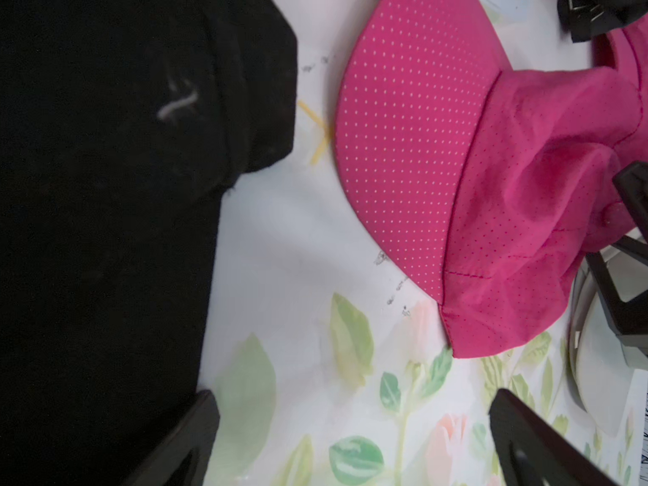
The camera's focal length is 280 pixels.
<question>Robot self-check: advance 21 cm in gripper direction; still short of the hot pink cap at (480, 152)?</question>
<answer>No</answer>
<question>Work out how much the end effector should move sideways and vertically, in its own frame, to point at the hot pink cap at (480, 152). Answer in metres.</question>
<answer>right by 0.065; up by 0.061</answer>
